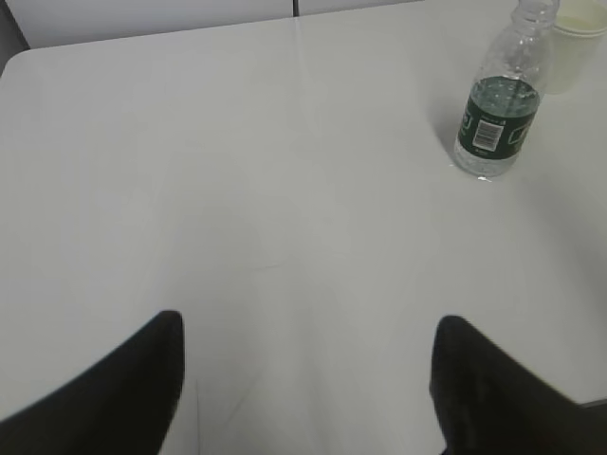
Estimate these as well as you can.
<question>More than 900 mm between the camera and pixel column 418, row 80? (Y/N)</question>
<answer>N.</answer>
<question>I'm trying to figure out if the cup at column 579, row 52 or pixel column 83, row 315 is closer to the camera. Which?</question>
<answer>Pixel column 83, row 315.</answer>
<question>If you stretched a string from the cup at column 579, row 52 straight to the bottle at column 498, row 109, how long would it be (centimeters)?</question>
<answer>19.0 cm.</answer>
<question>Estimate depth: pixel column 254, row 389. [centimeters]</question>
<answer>34.5 cm.</answer>
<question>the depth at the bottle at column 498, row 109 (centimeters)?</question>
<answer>41.4 cm.</answer>
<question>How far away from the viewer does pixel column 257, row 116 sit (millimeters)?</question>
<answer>550 mm.</answer>
